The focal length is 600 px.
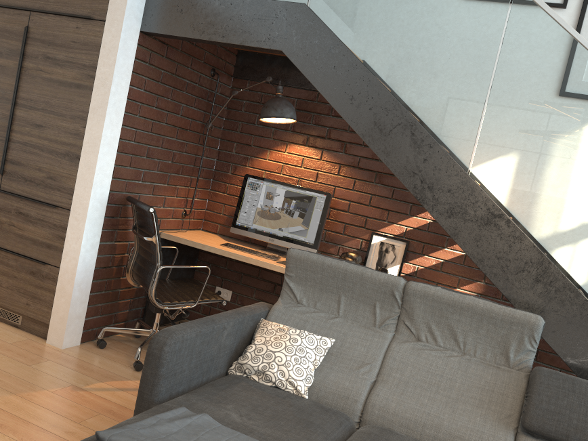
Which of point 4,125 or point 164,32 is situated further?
point 4,125

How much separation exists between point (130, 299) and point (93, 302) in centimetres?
40

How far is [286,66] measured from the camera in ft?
15.1

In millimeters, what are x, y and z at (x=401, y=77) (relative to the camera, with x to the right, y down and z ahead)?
(554, -737, 3116)

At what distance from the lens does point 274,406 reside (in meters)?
2.47

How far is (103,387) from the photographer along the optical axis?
328 cm

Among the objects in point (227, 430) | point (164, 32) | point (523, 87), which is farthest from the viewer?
point (164, 32)

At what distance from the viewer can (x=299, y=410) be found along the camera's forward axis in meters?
2.48

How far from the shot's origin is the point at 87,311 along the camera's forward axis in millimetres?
3835

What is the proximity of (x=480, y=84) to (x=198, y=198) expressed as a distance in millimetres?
2488

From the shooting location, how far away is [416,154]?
304cm

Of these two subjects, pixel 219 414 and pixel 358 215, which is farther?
pixel 358 215

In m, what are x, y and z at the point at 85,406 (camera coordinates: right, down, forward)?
(-1.05, 0.93, 3.00)

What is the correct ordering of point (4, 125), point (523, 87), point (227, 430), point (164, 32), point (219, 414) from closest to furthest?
point (227, 430) < point (219, 414) < point (523, 87) < point (164, 32) < point (4, 125)

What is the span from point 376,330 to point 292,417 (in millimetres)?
741

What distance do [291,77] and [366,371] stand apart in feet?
8.38

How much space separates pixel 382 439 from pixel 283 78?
3.01 meters

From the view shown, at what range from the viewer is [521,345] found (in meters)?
2.72

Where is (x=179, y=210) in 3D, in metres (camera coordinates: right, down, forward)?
(-0.86, -0.08, 4.53)

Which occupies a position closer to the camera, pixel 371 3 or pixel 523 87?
pixel 523 87

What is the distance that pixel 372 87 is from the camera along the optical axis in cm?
313

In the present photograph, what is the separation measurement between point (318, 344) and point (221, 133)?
2.46m

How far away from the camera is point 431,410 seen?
262 centimetres
